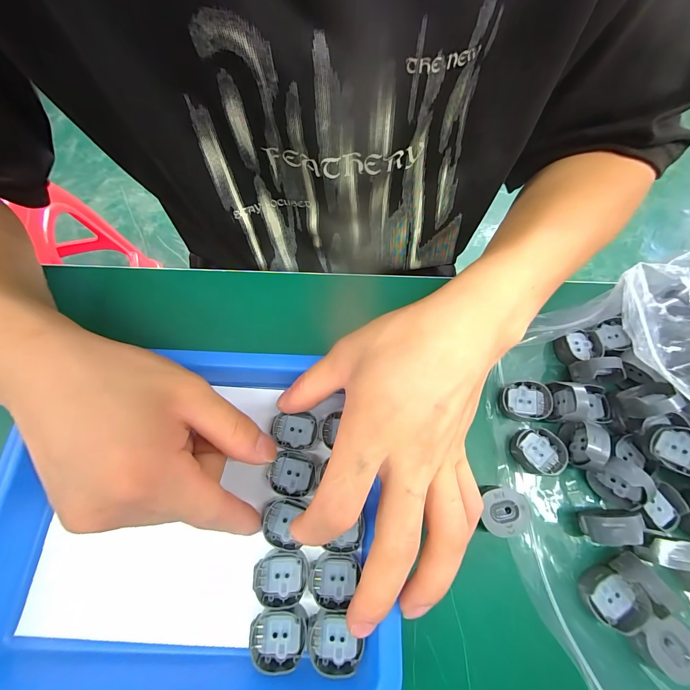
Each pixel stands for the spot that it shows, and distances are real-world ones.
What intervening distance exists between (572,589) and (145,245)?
1.33 metres

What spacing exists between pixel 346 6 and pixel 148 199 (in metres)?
1.30

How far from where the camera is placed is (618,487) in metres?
0.19

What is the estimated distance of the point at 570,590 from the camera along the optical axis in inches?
7.01

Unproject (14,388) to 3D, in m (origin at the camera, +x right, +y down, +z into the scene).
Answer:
(-0.144, 0.019, 0.134)

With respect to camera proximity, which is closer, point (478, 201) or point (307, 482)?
point (307, 482)

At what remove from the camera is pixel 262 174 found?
22.4 centimetres

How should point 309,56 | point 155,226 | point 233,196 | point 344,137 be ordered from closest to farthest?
point 309,56, point 344,137, point 233,196, point 155,226

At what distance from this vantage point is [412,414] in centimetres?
14.0

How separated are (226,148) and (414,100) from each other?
12.0 centimetres

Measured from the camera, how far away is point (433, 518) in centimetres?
14.1

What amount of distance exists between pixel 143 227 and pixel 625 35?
1.32 meters

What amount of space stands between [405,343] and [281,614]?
0.510ft

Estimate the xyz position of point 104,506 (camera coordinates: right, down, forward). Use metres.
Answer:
(-0.093, 0.062, 0.118)

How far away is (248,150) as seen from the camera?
205mm

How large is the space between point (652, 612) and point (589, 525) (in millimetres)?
44

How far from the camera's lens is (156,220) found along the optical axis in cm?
114.0

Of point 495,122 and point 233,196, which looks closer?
point 495,122

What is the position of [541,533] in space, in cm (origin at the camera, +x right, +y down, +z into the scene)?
(11.8, 11.2, 18.7)

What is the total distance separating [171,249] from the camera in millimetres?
1095

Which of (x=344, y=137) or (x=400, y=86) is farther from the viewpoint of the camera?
(x=344, y=137)

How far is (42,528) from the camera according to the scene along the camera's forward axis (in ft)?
0.58

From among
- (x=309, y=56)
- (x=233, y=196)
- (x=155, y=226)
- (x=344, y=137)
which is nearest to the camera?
(x=309, y=56)
